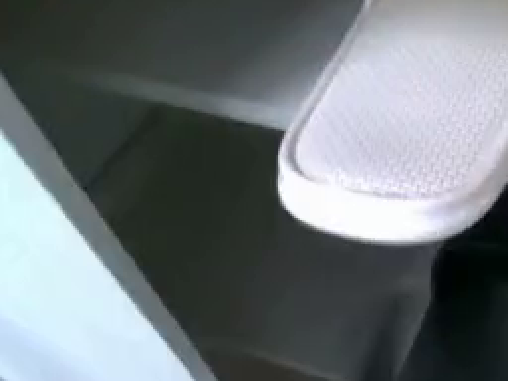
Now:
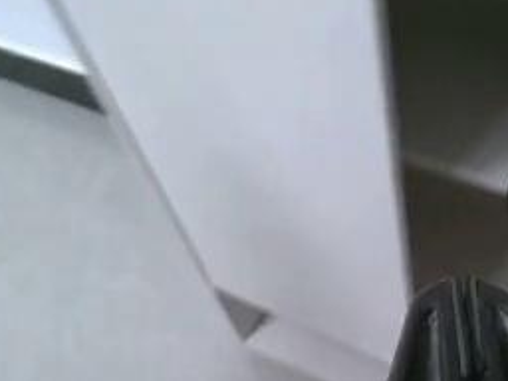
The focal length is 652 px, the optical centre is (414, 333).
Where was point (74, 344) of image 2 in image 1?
out of view
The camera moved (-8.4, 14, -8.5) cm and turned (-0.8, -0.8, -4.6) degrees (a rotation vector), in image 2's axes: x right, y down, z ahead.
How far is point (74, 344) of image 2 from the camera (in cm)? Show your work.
Match in image 1: out of view, so can't triangulate
Estimated depth ≈ 93.6 cm
